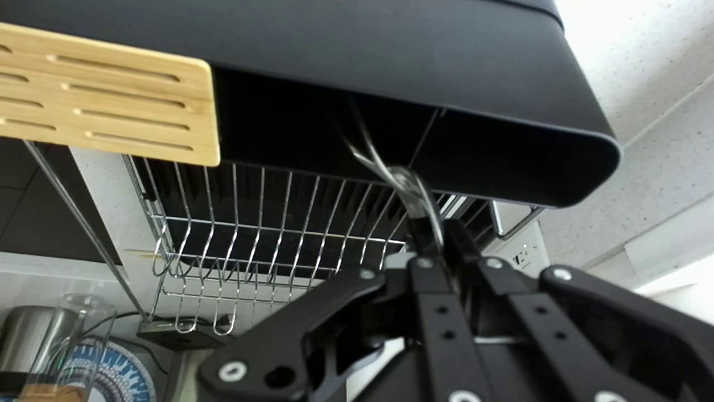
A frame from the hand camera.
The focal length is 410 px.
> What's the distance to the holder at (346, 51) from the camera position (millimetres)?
Around 174 millimetres.
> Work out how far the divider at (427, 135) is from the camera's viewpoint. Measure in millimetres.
204 millimetres from the camera.
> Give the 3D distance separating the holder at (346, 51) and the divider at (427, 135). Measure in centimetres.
Estimated: 5.8 centimetres.
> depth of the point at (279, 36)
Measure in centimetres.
Maybe 16.9 centimetres.
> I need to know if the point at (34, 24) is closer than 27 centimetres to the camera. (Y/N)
Y.
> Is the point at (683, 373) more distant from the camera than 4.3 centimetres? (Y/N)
Y.
